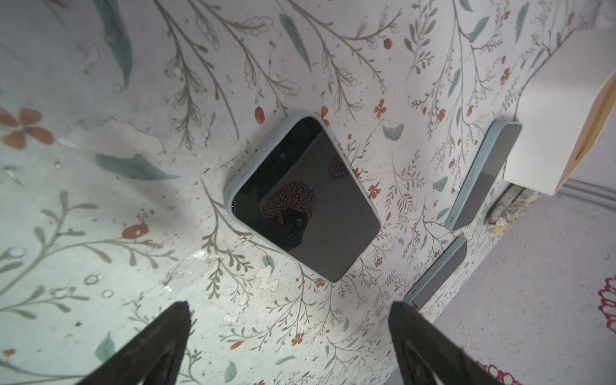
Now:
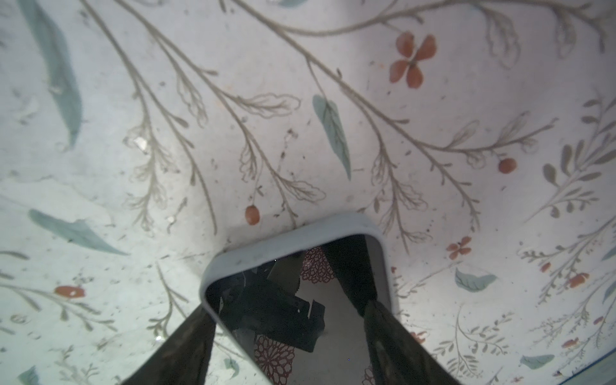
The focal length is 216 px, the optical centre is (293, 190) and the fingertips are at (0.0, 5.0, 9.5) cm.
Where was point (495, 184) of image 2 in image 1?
[385, 58]
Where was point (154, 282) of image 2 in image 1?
[201, 198]
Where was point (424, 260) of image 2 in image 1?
[364, 124]
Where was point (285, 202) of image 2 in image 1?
[277, 99]
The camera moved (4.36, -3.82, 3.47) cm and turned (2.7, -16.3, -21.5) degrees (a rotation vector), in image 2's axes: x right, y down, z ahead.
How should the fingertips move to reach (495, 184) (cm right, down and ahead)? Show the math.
Same point in image 1: (385, 58)
Lens distortion: small, but non-square pixels can throw off triangulation
Depth by eye ≈ 8.4 cm
Right of the camera = (x - centre x) * depth / focal length = (495 - 293) * 8.4 / 216 = 7.9 cm
Down from the camera = (y - centre y) * depth / focal length = (184 - 190) * 8.4 / 216 = -0.2 cm
From the fingertips = (right, down, depth) - fingertips = (7.9, -0.2, 8.4) - (0.0, 5.0, 9.5) = (7.9, -5.2, -1.1) cm
Between the fingers? no
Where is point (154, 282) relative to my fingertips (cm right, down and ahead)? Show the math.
Same point in image 1: (201, 198)
Lens distortion: small
Without the rotation = (201, 198) rotated by (-2.7, 16.3, 21.5) degrees = (267, 186)
Shift in x = 267 - 154 = 113 px
Pixels from centre = 267 - 293 = -26 px
Depth = (focal length * move right - pixels from centre * move ahead) / shift = (216 * 4.36 - (-26) * 3.47) / 113 = (941.76 - (-90.22)) / 113 = 1031.98 / 113 = 9.1 cm
Right of the camera ≈ -5.8 cm
Down from the camera ≈ 3.6 cm
From the fingertips = (right, down, depth) - fingertips = (-5.8, 3.6, 9.1) - (0.0, 5.0, 9.5) = (-5.8, -1.4, -0.4) cm
Between the fingers? no
